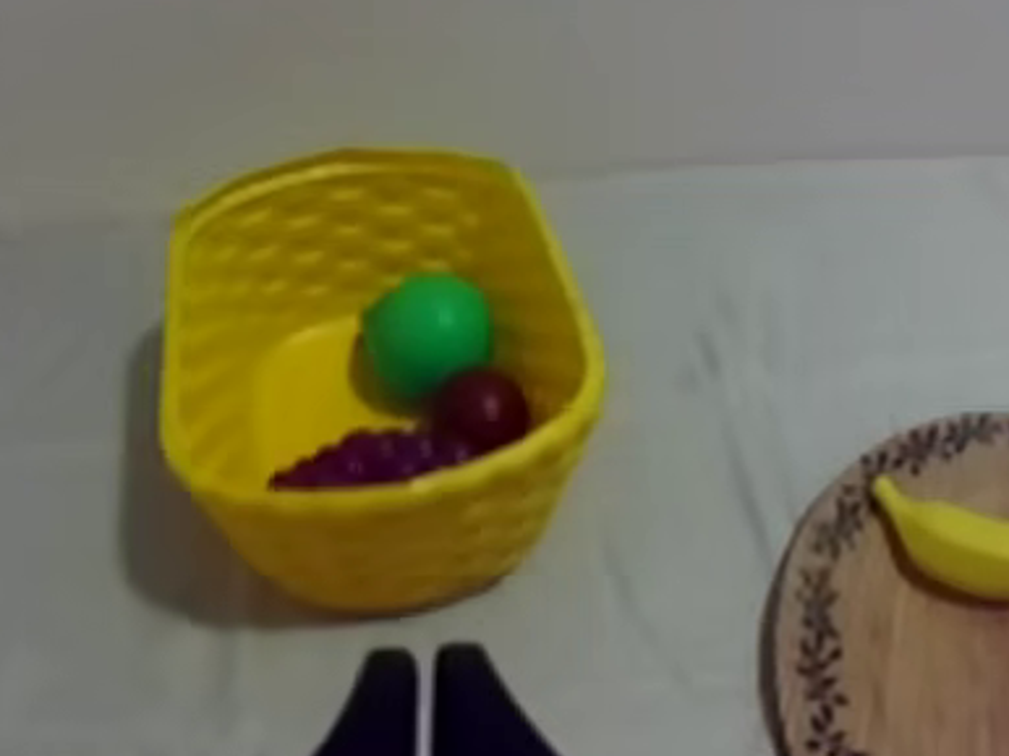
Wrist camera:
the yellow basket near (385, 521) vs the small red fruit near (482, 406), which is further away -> the small red fruit
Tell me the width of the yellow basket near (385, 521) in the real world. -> 7.5 in
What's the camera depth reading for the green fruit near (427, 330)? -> 20.5 in
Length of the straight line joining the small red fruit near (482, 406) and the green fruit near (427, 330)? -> 2.0 in
